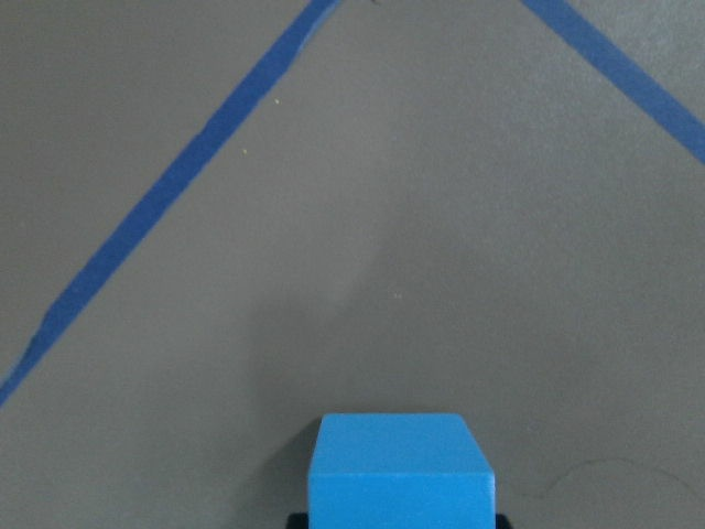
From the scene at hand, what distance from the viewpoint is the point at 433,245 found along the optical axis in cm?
18.6

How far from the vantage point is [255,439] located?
190mm

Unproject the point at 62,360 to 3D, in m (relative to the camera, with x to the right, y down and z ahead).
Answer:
(-0.109, 0.037, 0.191)

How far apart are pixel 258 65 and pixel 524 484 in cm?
18.3

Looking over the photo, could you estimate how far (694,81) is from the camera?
182mm

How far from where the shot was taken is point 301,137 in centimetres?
18.7

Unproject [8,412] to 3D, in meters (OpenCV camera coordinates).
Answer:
(-0.131, 0.057, 0.192)

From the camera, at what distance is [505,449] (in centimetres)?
18.8

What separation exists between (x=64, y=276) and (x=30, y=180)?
3.8 cm

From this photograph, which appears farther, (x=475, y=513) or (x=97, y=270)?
(x=97, y=270)

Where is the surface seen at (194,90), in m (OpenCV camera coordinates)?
(-0.058, -0.063, 0.187)

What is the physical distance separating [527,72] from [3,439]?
23.9 centimetres

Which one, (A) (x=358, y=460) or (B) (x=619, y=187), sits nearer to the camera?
(A) (x=358, y=460)

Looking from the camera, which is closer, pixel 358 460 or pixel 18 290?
pixel 358 460

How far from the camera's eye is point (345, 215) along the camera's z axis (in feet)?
0.613

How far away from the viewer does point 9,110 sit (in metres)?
0.189

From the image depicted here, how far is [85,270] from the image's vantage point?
7.48 inches

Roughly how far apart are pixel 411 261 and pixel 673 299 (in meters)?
0.096

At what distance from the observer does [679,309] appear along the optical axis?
18.4cm

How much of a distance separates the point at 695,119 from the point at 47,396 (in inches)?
10.23
